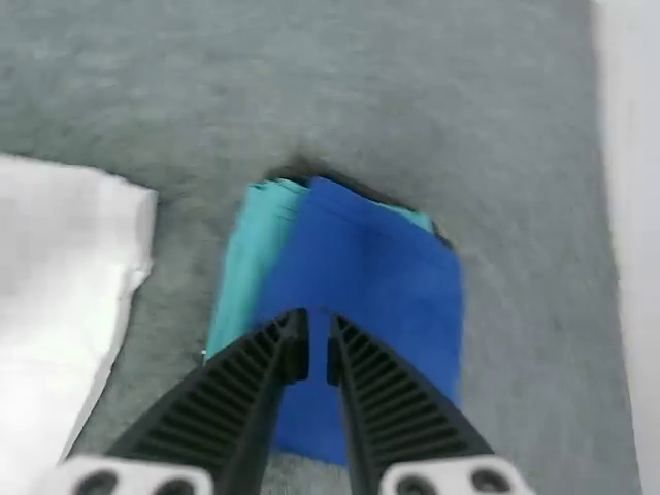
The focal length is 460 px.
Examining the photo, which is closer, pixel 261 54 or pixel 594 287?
pixel 261 54

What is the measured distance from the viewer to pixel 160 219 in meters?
0.319

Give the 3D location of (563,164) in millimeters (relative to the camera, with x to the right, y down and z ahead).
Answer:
(218, -82, 456)

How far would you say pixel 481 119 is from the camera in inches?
16.92

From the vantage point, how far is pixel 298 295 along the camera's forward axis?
29.2 centimetres

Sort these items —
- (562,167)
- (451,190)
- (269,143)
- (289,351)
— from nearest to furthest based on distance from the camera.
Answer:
(289,351) < (269,143) < (451,190) < (562,167)

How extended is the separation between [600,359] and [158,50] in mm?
459

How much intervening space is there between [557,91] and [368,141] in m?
0.222

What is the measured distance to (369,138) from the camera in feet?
1.269

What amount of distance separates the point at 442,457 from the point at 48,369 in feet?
0.939

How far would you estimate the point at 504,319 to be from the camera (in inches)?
16.02

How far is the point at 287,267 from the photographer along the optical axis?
0.951 feet

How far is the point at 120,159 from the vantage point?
1.038 ft

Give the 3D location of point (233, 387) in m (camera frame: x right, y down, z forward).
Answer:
(-0.023, 0.030, 0.099)

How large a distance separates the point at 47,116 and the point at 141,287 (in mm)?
127

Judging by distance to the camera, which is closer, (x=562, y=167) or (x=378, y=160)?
(x=378, y=160)

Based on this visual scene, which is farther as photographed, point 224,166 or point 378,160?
point 378,160

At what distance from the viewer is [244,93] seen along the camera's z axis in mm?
353

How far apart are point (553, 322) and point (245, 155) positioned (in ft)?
1.008

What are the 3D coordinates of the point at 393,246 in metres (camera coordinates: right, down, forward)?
(0.037, -0.001, 0.319)

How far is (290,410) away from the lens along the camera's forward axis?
0.289m

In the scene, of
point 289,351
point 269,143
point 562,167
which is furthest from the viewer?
point 562,167

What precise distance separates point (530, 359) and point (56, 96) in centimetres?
41.9
